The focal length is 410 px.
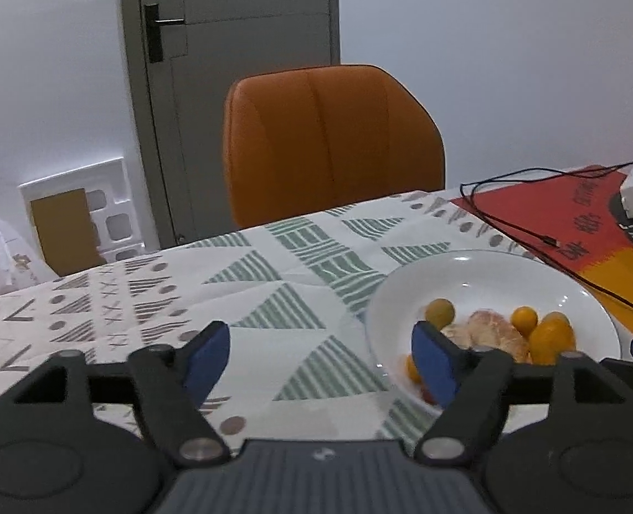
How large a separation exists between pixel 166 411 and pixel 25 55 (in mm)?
1661

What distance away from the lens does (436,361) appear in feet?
0.400

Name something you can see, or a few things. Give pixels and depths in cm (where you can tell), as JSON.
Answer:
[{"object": "grey door", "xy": [239, 28], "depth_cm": 142.1}, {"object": "patterned tablecloth", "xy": [283, 299], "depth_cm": 37.9}, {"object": "orange chair", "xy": [328, 139], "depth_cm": 79.8}, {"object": "black cable", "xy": [538, 238]}]

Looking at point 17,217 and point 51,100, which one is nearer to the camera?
point 51,100

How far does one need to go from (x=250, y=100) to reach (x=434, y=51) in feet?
2.477

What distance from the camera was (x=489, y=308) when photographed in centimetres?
34.5

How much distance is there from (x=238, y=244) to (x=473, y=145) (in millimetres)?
899

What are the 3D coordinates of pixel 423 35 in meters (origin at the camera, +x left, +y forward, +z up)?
(-0.341, 1.146, 0.703)

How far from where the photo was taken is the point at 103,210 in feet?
4.880

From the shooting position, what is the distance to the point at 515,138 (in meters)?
0.963

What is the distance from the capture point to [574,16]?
66.1 centimetres

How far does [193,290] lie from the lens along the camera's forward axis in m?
0.398

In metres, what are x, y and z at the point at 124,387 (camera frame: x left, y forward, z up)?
(0.047, 0.090, -0.032)

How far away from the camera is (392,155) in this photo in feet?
2.740

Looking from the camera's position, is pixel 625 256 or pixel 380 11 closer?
pixel 625 256

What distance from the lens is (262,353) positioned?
317 mm

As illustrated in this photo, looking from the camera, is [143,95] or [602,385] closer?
[602,385]

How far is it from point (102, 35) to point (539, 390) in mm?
1642
